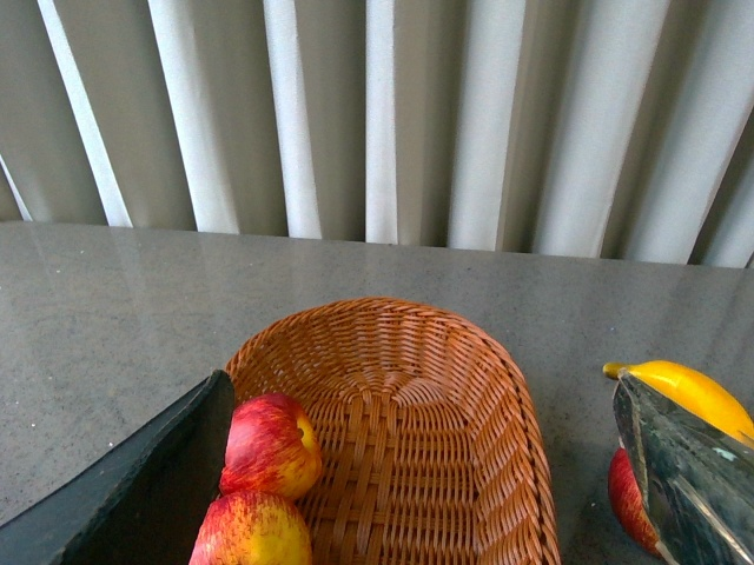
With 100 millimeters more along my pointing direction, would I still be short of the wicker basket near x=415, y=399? Yes
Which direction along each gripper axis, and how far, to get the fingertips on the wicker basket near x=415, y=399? Right 25 millimeters, down 214 millimeters, forward 225 millimeters
